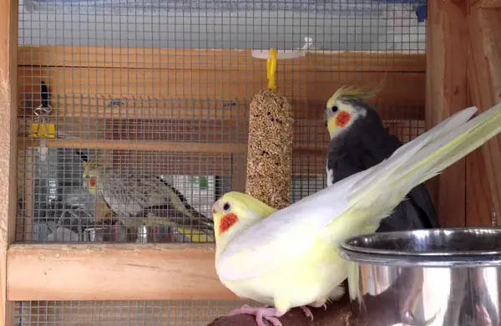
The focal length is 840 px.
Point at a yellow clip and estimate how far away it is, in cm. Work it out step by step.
Pixel: (271, 70)
Edges: (272, 48), (272, 91)
Apparent span = 91 − 48 = 43 px
Physical span ≈ 4.0 cm
Depth = focal length × physical span / apparent span = 840 × 4.0 / 43 = 78.1 cm
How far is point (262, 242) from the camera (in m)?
0.650
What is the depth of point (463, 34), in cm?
80.6
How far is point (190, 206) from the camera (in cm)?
96.0
